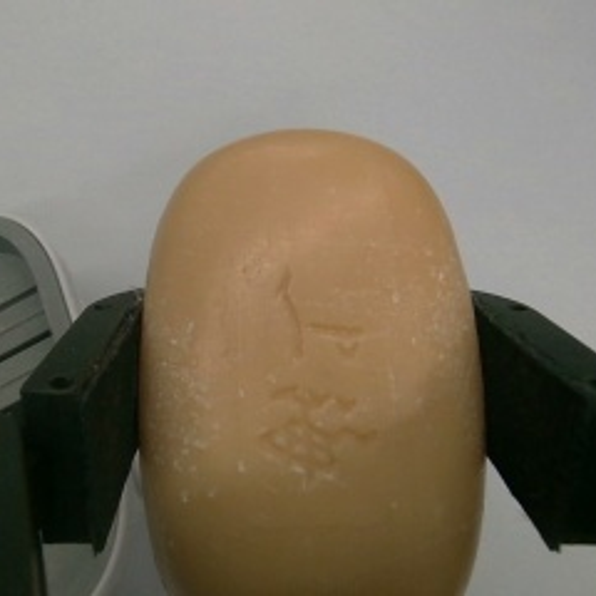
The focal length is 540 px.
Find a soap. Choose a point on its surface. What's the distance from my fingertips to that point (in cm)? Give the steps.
Where the fingertips would meet: at (294, 329), depth ≈ 11.2 cm
Soap: at (314, 391), depth ≈ 7.3 cm
Ahead = object depth - fingertip depth = 7.3 - 11.2 = -3.9 cm
Right of the fingertips ≈ -0.1 cm
Down from the fingertips ≈ 0.6 cm
Total distance = sqrt(ahead^2 + right^2 + down^2) = sqrt((-3.9)^2 + (-0.1)^2 + 0.6^2) = 3.9 cm
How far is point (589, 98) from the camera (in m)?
0.263
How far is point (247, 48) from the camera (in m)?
0.277
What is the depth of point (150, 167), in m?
0.241
